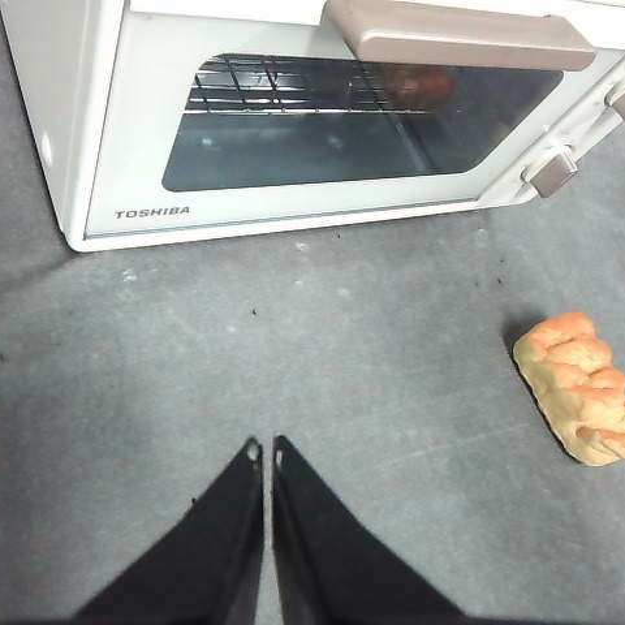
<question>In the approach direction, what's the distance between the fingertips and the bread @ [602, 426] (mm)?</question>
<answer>Approximately 217 millimeters.</answer>
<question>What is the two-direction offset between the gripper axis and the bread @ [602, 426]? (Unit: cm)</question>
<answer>You'd move 21.4 centimeters to the right and 13.0 centimeters down.</answer>
